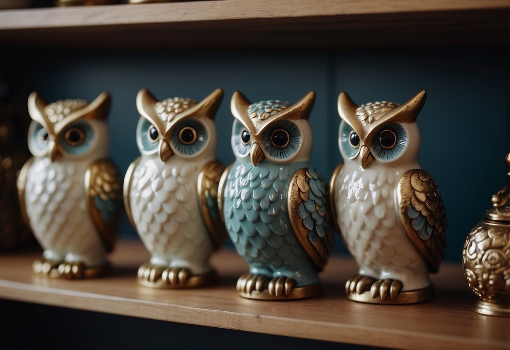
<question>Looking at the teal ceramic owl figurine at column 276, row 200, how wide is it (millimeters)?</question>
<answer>That'd be about 103 millimetres.</answer>
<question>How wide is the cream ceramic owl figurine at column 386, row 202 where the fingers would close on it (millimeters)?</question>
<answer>100 millimetres, roughly.</answer>
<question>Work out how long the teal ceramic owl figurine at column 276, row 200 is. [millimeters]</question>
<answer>around 191 millimetres</answer>
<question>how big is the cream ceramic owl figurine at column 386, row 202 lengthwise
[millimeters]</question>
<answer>Best guess, 189 millimetres.</answer>
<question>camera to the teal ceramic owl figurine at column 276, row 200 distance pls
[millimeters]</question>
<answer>It's 924 millimetres away.</answer>
